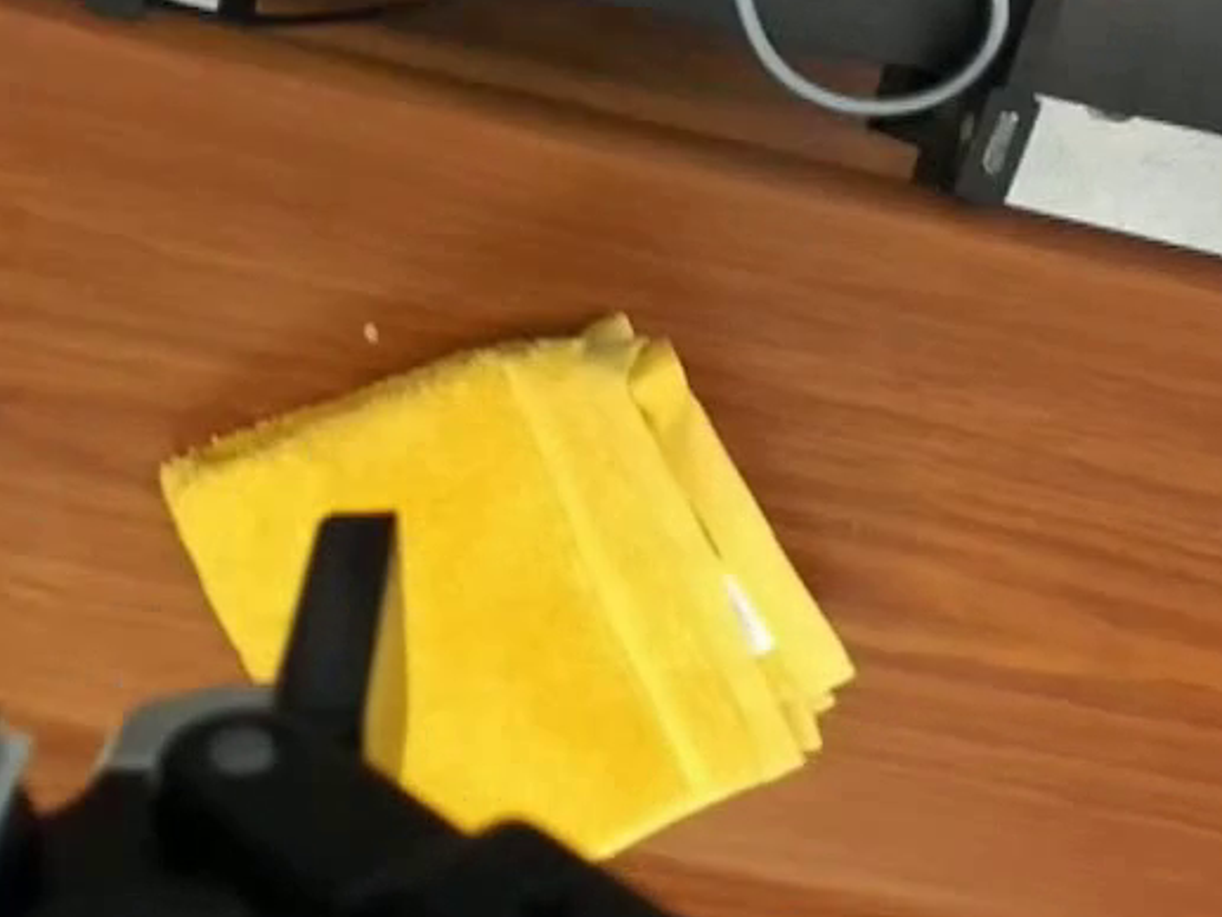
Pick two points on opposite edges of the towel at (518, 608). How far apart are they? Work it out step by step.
Real size ≈ 17.1 cm
Opposite edges: (410, 371), (628, 848)
Size in pixels = √((628 - 410)² + (848 - 371)²) = 524 px
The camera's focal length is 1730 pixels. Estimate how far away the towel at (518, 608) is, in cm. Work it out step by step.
Distance from the camera = focal length × real size / size in pixels = 1730 × 17.1 / 524 = 56.5 cm
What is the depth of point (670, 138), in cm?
51.8
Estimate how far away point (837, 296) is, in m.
0.53
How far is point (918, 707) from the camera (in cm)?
58.5
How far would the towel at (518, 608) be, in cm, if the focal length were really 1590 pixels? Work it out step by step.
Distance from the camera = focal length × real size / size in pixels = 1590 × 17.1 / 524 = 51.9 cm
